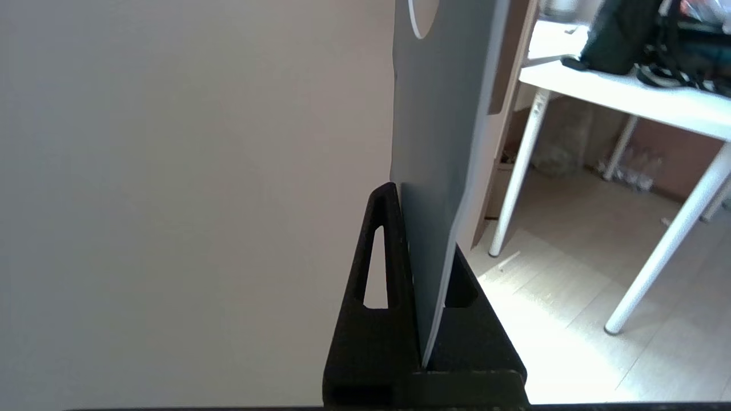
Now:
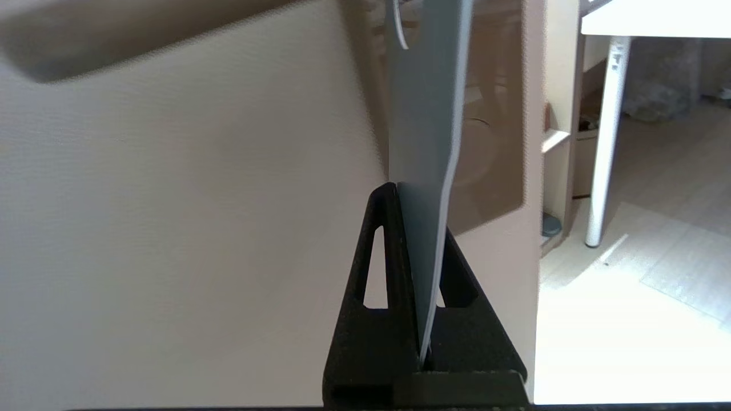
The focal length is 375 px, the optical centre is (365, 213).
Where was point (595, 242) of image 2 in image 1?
[496, 253]
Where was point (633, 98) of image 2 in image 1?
[538, 153]
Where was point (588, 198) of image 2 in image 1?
[496, 220]
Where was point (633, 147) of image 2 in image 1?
[533, 190]
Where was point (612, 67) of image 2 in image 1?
[534, 112]
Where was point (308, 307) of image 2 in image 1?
[369, 144]
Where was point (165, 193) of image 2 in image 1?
[342, 30]
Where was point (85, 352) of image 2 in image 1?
[249, 118]
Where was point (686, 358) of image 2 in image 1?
[545, 342]
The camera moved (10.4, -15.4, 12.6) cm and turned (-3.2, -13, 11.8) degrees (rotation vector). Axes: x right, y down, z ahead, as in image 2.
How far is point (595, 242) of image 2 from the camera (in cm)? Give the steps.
Same point in image 1: (496, 253)
Lens distortion: small
Corrected for the turn = (496, 253) rotated by (3.2, 13, -11.8) degrees = (605, 195)
Parallax in y = 195 - 242 = -47 px
Pixels from centre = 195 - 213 = -18 px
Depth = (focal length * move down - pixels from centre * move ahead) / parallax = (375 * (-15.4) - (-18) * 12.6) / (-47) = (-5775 - (-226.8)) / (-47) = -5548.2 / (-47) = 118.0 cm
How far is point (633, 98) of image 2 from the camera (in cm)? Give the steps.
Same point in image 1: (538, 153)
Lens distortion: small
Corrected for the turn = (538, 153) rotated by (3.2, 13, -11.8) degrees = (636, 72)
Parallax in y = 72 - 98 = -26 px
Pixels from centre = 72 - 213 = -141 px
Depth = (focal length * move down - pixels from centre * move ahead) / parallax = (375 * (-15.4) - (-141) * 12.6) / (-26) = (-5775 - (-1776.6)) / (-26) = -3998.4 / (-26) = 153.8 cm
